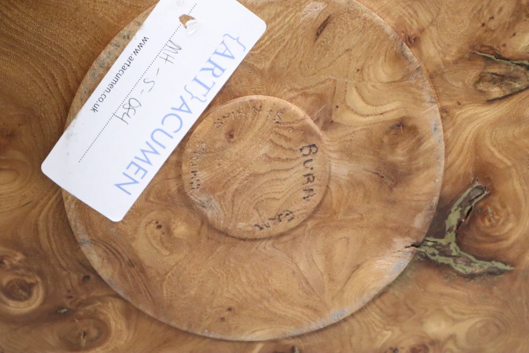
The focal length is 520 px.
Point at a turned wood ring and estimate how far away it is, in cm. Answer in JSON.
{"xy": [256, 166], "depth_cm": 19.5}
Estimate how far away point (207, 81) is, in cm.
19.2
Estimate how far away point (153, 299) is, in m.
0.204
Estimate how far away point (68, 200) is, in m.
0.197
